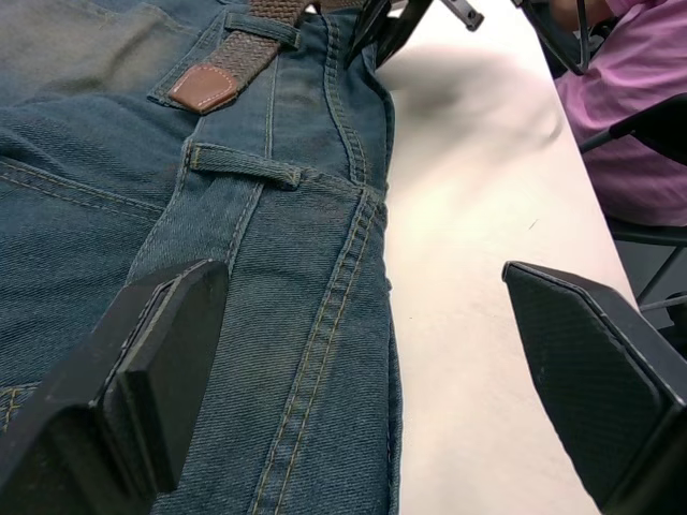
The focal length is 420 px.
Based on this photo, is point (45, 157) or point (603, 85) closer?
point (45, 157)

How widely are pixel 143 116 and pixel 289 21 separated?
0.408 feet

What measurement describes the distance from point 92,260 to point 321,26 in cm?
22.3

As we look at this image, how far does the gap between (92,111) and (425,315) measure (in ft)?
0.653

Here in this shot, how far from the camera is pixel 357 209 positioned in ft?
0.698

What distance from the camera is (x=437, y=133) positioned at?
307 millimetres

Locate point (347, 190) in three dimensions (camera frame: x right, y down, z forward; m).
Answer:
(0.002, -0.034, 0.218)

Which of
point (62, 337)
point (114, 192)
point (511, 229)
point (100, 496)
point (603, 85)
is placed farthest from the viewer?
point (603, 85)

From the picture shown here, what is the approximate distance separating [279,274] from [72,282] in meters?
0.078

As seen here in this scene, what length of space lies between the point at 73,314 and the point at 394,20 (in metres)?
0.238

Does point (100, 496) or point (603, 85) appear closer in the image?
point (100, 496)

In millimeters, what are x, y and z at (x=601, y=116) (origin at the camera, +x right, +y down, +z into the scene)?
(503, -272, 809)

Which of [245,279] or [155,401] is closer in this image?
[155,401]

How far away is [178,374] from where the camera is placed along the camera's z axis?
69 millimetres

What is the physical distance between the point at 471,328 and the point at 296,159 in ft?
0.415

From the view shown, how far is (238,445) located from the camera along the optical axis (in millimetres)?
144

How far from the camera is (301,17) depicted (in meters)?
0.290

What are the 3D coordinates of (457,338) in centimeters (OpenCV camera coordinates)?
(5.6, 4.0, 20.6)

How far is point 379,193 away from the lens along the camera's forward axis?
0.233 meters

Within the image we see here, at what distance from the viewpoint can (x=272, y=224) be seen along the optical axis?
7.66 inches

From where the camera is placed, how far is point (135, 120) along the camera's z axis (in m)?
0.223

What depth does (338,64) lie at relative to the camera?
0.939ft

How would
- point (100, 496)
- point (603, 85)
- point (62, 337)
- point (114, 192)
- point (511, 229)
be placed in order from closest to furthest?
1. point (100, 496)
2. point (62, 337)
3. point (114, 192)
4. point (511, 229)
5. point (603, 85)
